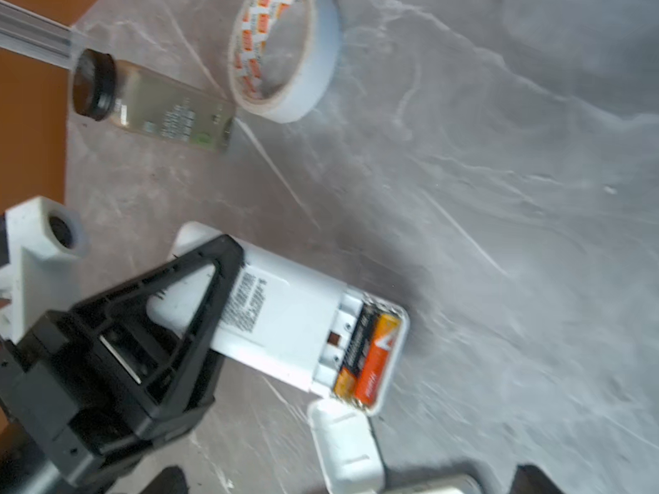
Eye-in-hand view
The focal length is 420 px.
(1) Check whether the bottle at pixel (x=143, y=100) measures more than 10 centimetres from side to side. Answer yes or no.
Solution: No.
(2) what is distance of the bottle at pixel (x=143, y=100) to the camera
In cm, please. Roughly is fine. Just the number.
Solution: 30
